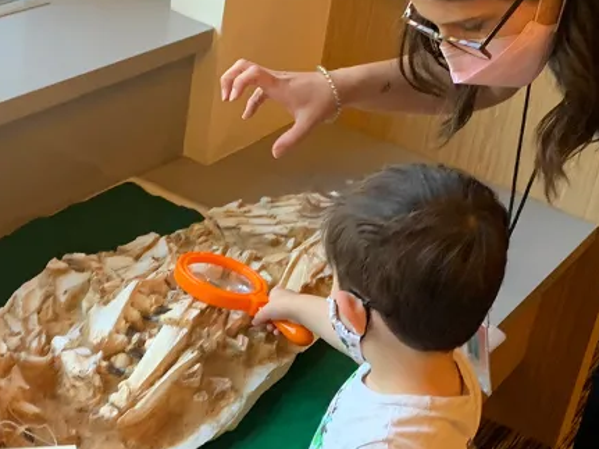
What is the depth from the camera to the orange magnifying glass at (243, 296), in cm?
137.2
